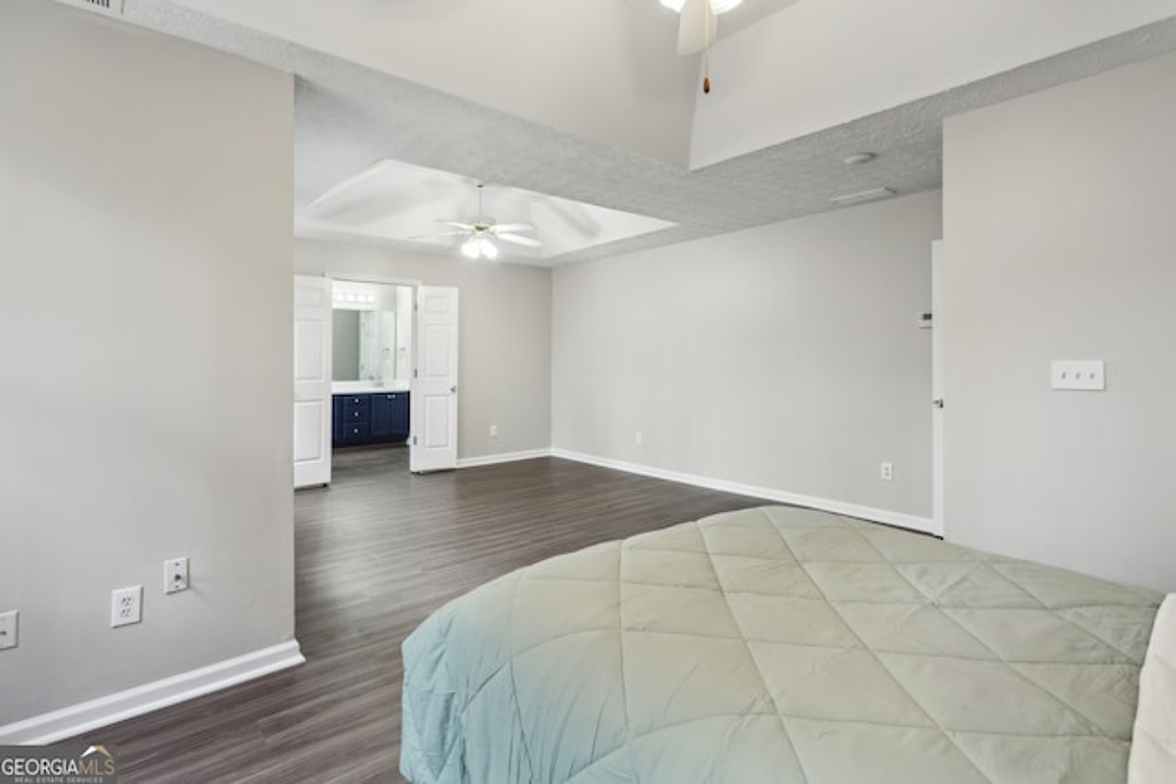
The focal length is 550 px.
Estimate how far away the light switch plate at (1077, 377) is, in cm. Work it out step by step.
Edges: (1049, 375), (1105, 375)
Actual size ≈ 24.0 cm
Apparent size = 1105 - 1049 = 56 px
Depth = focal length * actual size / apparent size = 550 * 24.0 / 56 = 235.7 cm
